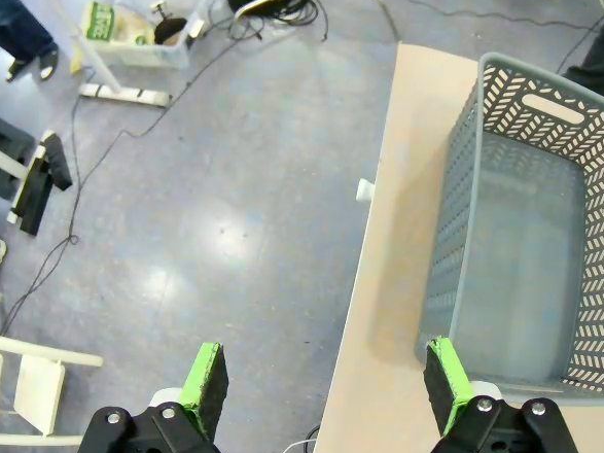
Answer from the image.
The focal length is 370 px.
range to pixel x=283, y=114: 1.40m
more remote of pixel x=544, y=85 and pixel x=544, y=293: pixel x=544, y=293
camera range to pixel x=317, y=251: 1.25m
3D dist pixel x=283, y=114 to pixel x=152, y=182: 0.57m
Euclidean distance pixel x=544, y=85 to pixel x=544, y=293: 0.23m
